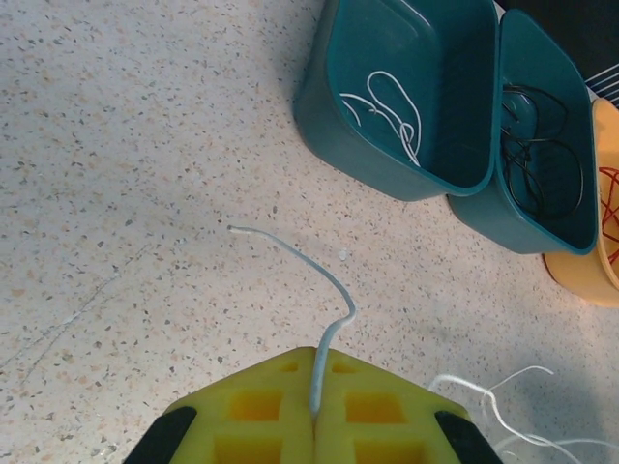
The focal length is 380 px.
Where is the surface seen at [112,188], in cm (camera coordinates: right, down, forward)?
(-11.3, -2.5, 21.6)

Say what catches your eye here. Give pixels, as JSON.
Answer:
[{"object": "white cable", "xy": [323, 352]}]

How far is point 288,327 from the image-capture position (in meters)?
0.253

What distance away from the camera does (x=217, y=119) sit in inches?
10.18

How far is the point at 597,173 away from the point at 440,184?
25.3 cm

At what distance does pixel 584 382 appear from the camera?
16.53 inches

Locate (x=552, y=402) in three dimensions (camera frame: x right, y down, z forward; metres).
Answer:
(0.250, 0.176, 0.382)

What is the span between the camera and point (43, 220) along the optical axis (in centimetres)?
19.5

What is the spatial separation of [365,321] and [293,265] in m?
0.072

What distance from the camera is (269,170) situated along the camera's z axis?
271mm

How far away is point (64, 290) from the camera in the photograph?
193 millimetres

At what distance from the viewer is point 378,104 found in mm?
339

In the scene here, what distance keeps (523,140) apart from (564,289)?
183 mm

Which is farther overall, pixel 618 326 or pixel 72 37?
pixel 618 326

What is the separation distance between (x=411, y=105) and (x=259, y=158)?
0.580 ft

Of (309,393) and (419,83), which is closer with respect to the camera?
(309,393)

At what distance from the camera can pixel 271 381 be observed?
73 millimetres

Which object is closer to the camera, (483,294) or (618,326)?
(483,294)
